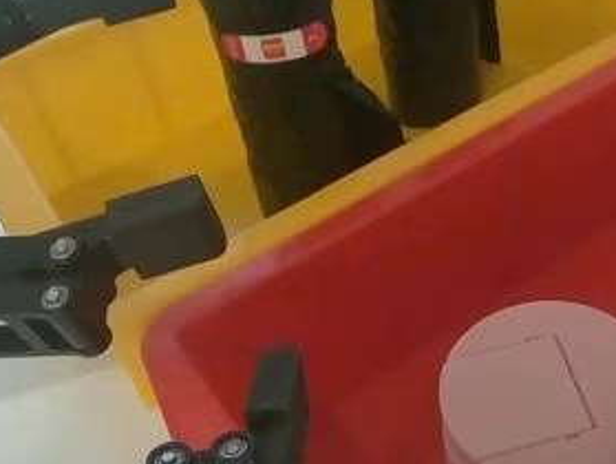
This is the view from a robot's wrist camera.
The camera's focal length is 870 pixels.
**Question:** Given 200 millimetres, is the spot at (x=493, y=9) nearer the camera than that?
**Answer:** no

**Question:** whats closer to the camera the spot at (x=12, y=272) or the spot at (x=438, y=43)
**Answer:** the spot at (x=12, y=272)

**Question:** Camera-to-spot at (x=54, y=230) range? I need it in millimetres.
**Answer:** 160 millimetres

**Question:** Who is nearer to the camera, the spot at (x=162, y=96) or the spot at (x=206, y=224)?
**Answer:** the spot at (x=206, y=224)

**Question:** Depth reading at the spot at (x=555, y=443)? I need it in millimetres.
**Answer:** 172 millimetres

